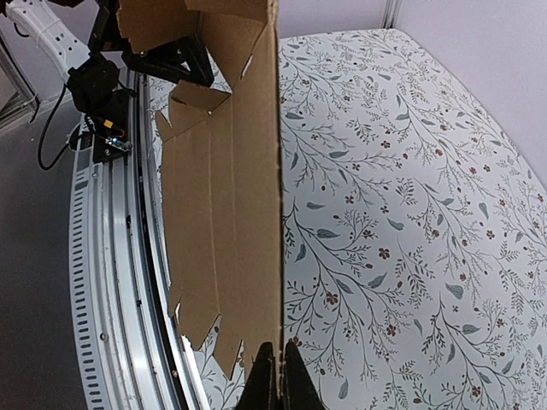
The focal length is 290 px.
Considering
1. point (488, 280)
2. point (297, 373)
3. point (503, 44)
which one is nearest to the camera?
point (297, 373)

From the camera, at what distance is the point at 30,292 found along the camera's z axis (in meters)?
0.337

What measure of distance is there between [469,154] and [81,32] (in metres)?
0.873

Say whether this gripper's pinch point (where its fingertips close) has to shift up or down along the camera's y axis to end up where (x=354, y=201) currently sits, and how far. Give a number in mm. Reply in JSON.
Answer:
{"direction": "up", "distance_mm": 56}

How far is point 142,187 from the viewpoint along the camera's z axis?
1.429 ft

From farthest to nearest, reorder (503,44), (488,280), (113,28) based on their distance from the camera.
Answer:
(503,44) → (488,280) → (113,28)

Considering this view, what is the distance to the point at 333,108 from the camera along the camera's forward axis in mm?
513

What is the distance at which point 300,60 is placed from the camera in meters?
0.595

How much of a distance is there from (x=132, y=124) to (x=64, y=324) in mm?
377

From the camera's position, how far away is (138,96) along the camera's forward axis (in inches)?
21.74

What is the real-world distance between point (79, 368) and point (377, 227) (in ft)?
1.515

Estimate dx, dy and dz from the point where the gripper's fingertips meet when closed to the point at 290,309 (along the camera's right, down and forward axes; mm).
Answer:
(18, 78, 249)

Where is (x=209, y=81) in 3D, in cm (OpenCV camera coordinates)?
(-4.7, -8.7, 19.4)

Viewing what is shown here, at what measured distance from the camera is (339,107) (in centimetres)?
51.5

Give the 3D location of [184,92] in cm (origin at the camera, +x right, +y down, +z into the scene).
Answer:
(-6.9, -8.5, 20.5)

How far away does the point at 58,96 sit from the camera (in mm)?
573

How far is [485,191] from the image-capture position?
1.383 feet

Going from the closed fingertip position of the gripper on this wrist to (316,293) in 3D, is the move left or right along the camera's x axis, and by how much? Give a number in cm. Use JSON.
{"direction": "right", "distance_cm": 5.1}

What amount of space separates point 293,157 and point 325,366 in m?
0.307

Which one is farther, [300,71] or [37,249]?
[300,71]

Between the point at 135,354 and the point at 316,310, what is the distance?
238 mm

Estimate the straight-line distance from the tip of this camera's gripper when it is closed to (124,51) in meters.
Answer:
0.242

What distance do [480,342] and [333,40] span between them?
0.705 m

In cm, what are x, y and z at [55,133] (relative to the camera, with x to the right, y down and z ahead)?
(-48.1, -15.3, 50.4)

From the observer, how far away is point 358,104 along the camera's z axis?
1.707 feet

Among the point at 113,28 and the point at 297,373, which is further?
the point at 113,28
